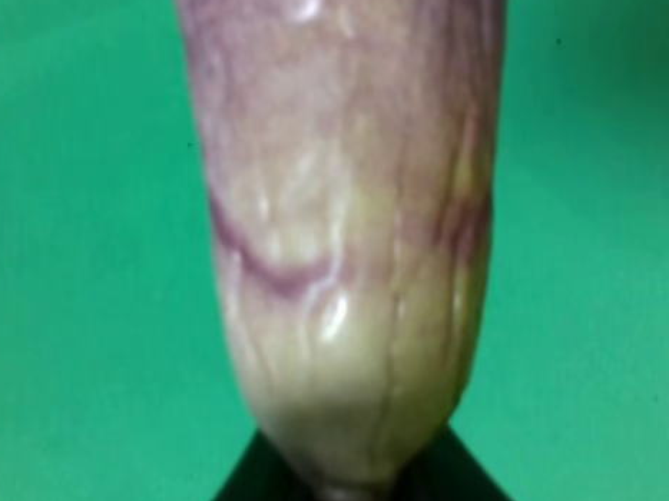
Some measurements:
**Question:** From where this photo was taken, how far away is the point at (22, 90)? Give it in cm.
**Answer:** About 33.4 cm.

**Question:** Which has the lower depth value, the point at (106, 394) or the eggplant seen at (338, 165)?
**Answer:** The eggplant seen at (338, 165).

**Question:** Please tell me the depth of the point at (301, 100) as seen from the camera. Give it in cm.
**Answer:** The depth is 7.8 cm.

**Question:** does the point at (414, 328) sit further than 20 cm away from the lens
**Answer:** No

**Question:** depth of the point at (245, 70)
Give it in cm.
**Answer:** I'd say 8.0 cm.

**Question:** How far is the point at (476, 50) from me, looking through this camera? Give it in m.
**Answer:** The point at (476, 50) sits about 0.081 m away.

